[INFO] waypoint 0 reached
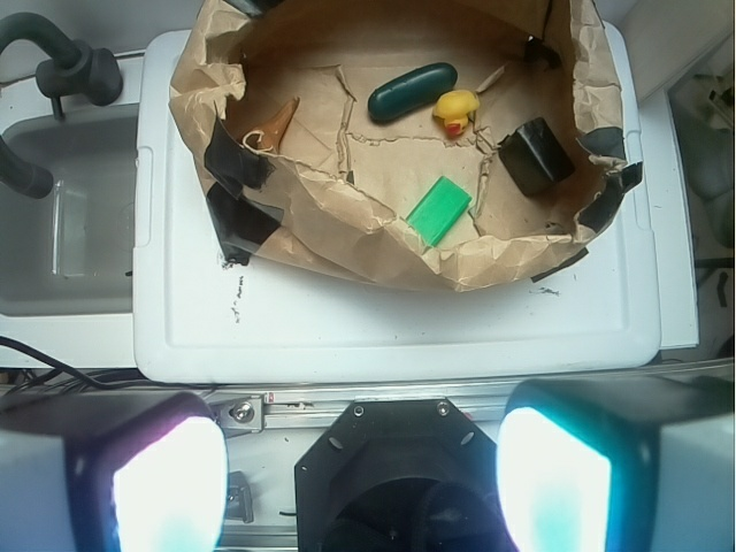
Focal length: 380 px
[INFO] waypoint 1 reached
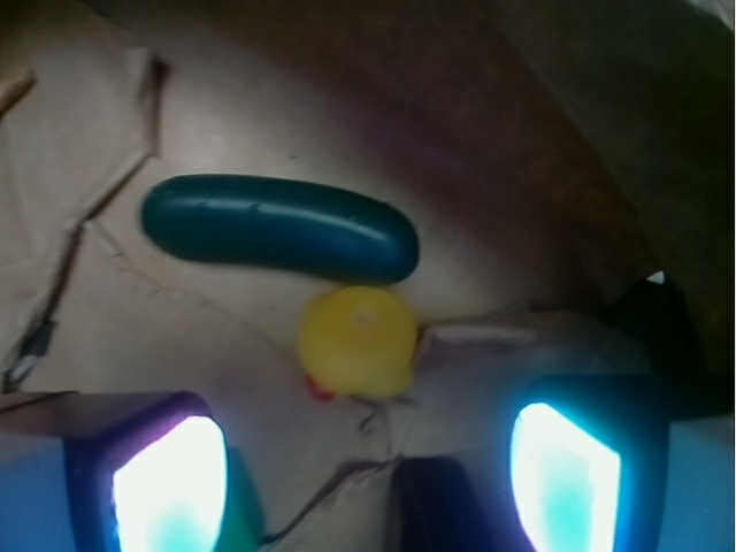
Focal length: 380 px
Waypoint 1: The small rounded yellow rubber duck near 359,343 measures 3 centimeters across.
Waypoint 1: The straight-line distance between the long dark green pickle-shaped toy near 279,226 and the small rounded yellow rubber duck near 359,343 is 3 centimeters.
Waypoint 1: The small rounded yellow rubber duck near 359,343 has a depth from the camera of 9 centimeters.
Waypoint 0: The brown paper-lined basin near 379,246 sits 18 centimeters from the camera.
